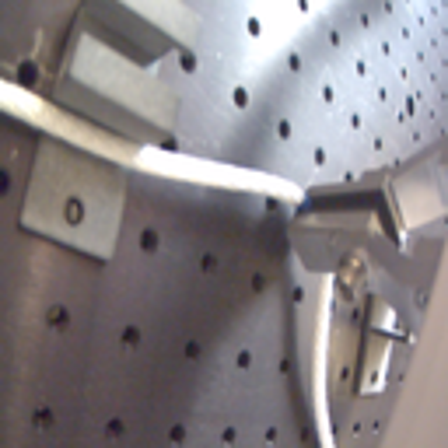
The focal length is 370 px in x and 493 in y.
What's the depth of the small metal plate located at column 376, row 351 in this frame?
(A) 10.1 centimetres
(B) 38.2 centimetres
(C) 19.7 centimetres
(C)
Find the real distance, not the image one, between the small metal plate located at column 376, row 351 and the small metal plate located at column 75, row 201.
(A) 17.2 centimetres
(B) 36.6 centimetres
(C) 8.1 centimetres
(A)
